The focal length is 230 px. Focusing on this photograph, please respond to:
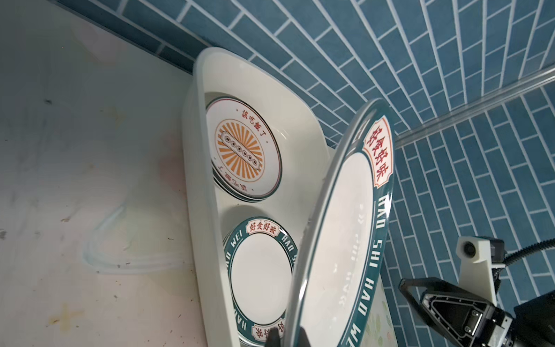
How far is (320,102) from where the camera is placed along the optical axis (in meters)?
0.61

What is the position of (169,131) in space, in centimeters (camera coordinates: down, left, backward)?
(-5.6, 15.9, -36.2)

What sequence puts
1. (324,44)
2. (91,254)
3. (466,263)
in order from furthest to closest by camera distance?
(324,44), (466,263), (91,254)

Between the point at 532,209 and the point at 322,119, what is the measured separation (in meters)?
0.62

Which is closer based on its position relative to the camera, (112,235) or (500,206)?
(112,235)

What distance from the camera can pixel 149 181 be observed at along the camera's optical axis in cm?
31.1

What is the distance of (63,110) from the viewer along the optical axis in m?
0.28

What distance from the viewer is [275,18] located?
399 millimetres

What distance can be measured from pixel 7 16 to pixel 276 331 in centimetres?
39.6

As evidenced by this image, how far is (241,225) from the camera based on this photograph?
35.6 cm

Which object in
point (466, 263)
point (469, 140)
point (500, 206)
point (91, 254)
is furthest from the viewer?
point (469, 140)

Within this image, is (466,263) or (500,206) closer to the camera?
(466,263)

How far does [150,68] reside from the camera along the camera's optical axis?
1.236 feet

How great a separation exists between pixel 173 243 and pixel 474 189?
855 millimetres

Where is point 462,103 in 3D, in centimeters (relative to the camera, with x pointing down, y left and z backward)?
(-20.0, -57.7, -73.8)

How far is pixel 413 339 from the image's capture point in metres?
0.73

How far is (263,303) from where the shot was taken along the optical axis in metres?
0.35

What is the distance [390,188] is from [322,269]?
0.325 feet

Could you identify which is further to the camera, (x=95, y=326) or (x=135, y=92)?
(x=135, y=92)

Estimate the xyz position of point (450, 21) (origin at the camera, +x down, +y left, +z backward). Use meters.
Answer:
(-0.258, -0.320, -0.457)

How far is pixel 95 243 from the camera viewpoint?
0.24 meters

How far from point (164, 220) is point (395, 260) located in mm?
813

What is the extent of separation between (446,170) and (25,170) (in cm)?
96.5
